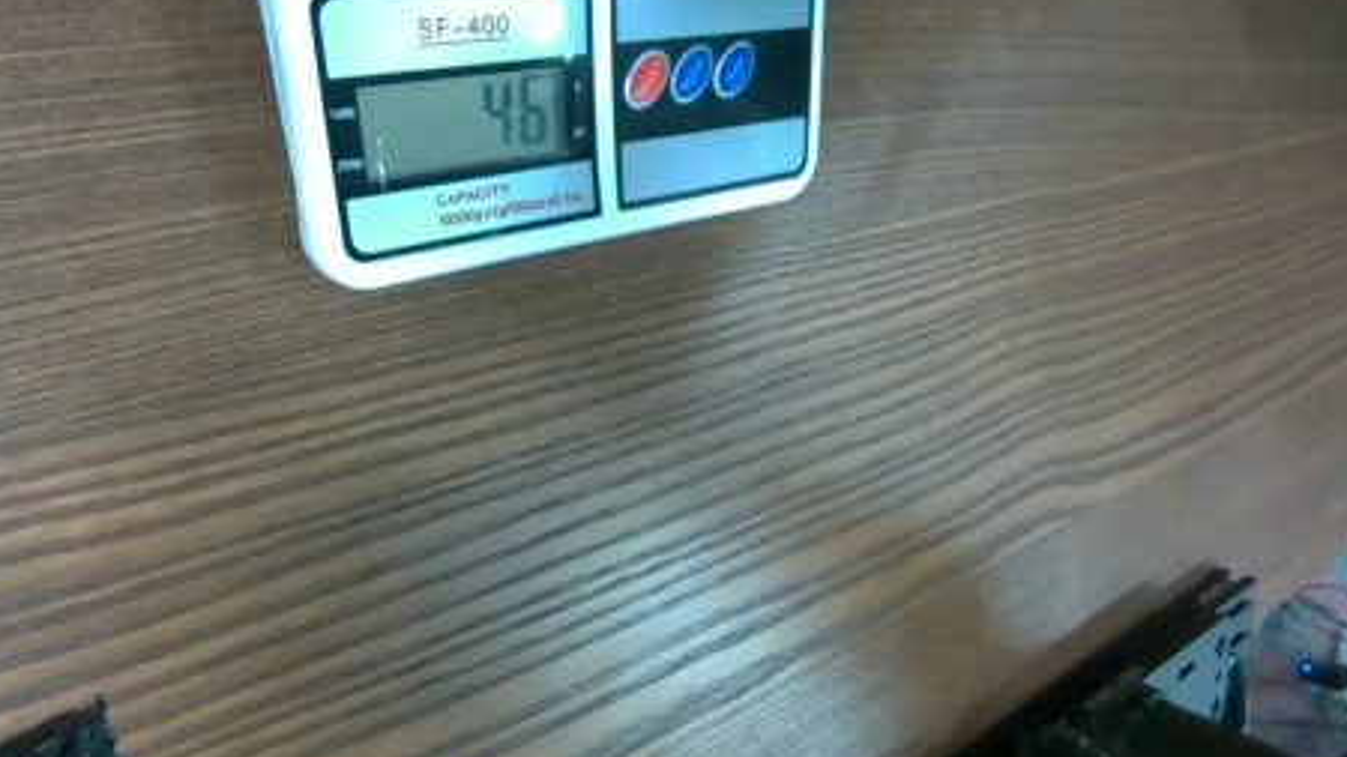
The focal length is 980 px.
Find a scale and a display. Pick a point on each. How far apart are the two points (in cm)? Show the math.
Scale: pixel (549, 46), depth ≈ 22.0 cm
Display: pixel (483, 121), depth ≈ 21.6 cm
Offset in the image plane ≈ 2.3 cm
Depth offset = 22.0 - 21.6 = 0.4 cm
Straight-line distance = √(offset in the image plane² + depth offset²) = √(2.3² + 0.4²) = 2.3 cm
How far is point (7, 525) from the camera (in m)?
0.195
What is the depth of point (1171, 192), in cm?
42.2
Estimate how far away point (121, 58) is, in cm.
19.0
